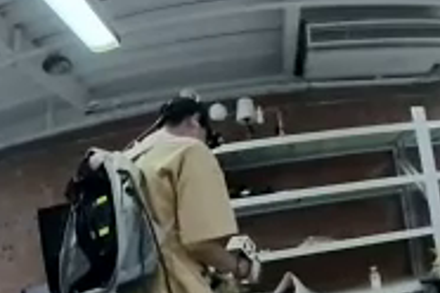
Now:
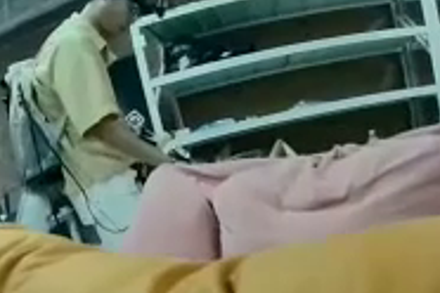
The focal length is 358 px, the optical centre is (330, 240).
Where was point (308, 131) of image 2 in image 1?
[315, 264]
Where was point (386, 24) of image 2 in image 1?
[389, 170]
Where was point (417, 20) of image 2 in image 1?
[416, 167]
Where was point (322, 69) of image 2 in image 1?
[330, 207]
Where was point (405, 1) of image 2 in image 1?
[406, 147]
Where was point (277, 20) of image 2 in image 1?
[293, 161]
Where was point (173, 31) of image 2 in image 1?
hidden
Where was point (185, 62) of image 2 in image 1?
hidden
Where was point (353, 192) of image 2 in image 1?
out of view
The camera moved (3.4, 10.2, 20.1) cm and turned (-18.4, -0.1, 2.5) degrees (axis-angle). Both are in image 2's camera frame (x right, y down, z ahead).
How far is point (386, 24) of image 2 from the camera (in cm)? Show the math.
In image 1: (389, 170)
Lens distortion: too large to triangulate
Depth ≈ 268.2 cm
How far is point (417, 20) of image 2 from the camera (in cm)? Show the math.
In image 1: (416, 167)
Lens distortion: too large to triangulate
Depth ≈ 266.4 cm
